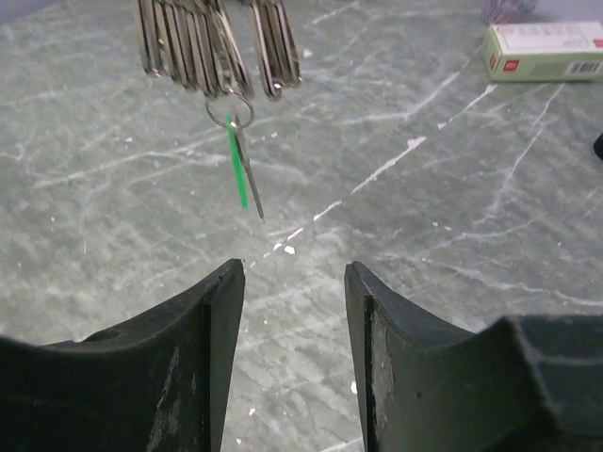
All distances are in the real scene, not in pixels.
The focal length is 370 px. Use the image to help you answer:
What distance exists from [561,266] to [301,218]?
20.5cm

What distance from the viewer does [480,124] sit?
36.5cm

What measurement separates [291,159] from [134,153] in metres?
0.15

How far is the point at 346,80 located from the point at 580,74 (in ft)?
0.81

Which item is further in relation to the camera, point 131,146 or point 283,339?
point 131,146

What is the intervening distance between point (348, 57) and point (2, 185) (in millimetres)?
374

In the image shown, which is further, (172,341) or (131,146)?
(131,146)

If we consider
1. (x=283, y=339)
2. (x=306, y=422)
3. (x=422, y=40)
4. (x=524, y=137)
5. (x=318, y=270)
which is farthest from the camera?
(x=422, y=40)

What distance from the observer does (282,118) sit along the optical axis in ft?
1.23

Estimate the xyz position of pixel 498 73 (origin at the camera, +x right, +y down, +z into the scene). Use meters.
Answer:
(0.201, -0.158, 0.388)

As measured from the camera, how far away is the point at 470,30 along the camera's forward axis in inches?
17.68

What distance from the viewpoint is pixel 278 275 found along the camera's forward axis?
0.28m

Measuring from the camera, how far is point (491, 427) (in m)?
0.04

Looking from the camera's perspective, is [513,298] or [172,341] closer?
[172,341]

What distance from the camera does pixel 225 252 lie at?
0.969ft

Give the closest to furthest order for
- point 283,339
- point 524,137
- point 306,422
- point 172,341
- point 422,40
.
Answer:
point 172,341
point 306,422
point 283,339
point 524,137
point 422,40

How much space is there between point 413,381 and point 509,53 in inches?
16.09

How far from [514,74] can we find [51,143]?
0.48 meters

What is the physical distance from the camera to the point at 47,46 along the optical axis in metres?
0.45

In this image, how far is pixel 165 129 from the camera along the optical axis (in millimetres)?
371

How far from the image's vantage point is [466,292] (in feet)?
0.90

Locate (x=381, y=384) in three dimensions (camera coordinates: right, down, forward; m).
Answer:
(0.017, 0.037, 0.085)

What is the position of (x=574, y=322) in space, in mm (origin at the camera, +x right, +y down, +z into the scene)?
(26, 10, 36)
